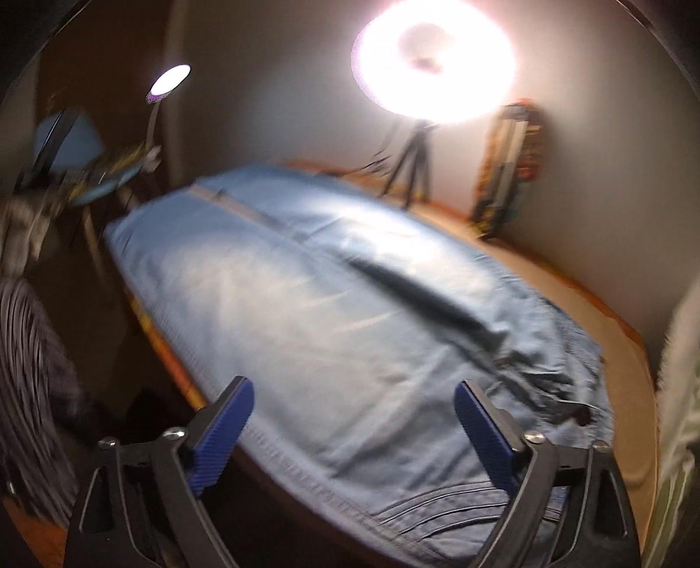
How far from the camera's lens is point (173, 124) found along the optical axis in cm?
120.1

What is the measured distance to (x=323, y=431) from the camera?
0.195m

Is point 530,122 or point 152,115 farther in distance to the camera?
point 152,115

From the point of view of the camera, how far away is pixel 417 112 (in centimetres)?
53.4

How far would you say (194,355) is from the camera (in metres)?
0.225

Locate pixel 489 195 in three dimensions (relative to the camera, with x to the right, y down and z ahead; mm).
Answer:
(292, -215, 487)

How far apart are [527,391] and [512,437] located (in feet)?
0.734

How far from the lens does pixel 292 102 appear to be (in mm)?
749

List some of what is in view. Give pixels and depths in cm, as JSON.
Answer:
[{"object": "jeans", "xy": [350, 315], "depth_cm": 29.3}]

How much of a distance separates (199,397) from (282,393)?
7.6 centimetres

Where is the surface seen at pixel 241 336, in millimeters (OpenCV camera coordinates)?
(-108, 39, 250)

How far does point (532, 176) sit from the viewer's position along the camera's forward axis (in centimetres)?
42.3

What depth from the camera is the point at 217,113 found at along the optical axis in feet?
3.472

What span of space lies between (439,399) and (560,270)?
527 millimetres

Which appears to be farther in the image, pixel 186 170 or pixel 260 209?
pixel 186 170

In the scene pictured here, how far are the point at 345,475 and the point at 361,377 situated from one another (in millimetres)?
91

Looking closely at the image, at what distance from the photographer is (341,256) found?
0.372 metres

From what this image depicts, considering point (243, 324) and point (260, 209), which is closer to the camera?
point (243, 324)
